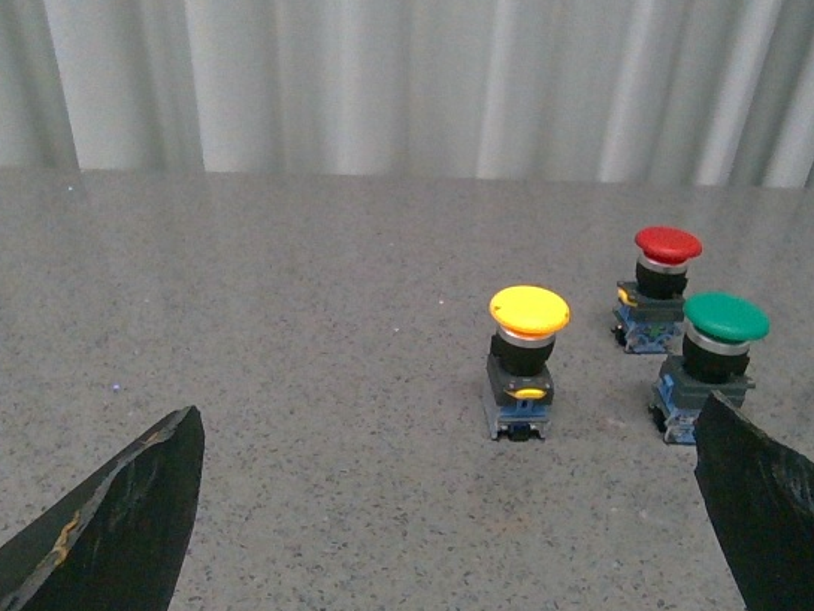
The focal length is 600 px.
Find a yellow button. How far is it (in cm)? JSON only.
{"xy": [532, 312], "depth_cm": 28.7}
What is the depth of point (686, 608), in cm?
23.2
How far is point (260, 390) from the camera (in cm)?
34.6
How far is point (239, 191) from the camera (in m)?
0.645
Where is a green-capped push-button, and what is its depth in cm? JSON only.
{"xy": [725, 317], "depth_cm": 28.3}
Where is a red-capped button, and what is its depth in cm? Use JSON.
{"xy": [669, 245], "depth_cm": 35.4}
